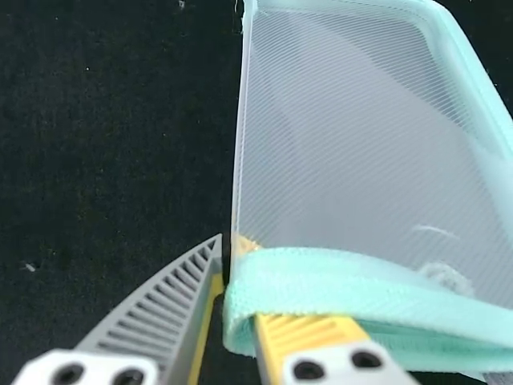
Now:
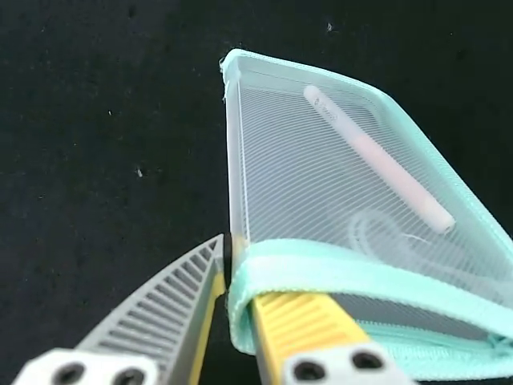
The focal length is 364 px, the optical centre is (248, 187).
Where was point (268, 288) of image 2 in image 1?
moved
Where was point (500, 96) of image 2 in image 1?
out of view
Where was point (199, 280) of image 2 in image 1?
on the gripper
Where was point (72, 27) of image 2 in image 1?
out of view
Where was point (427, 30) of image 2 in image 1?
out of view
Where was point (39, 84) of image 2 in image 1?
out of view
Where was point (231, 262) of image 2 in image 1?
moved
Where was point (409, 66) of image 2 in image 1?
out of view
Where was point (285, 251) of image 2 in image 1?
moved
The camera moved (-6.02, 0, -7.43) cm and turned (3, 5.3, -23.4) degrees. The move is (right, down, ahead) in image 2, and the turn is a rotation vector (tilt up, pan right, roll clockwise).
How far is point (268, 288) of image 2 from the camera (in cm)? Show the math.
Match in image 1: it moved, so can't triangulate
Estimated depth ≈ 9.9 cm
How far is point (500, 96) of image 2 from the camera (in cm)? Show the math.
Match in image 1: out of view, so can't triangulate
Estimated depth ≈ 30.2 cm
